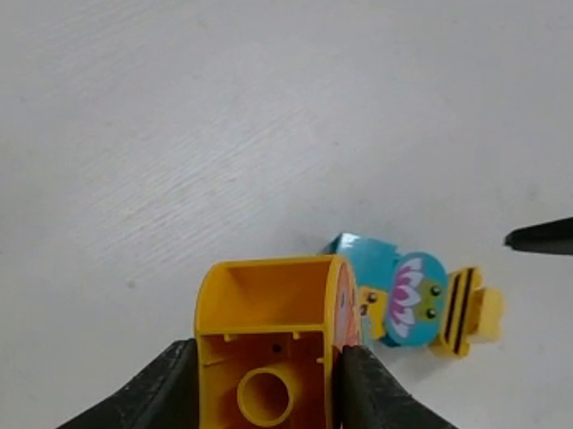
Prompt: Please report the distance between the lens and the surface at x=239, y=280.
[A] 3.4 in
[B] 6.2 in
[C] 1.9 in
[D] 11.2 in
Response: B

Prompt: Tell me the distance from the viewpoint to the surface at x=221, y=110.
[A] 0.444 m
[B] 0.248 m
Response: A

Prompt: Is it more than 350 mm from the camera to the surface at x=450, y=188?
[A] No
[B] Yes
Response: B

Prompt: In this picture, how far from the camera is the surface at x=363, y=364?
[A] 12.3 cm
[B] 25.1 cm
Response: A

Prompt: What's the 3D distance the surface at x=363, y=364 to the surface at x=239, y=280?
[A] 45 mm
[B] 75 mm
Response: A

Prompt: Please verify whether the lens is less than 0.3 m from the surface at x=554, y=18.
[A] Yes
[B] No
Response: B

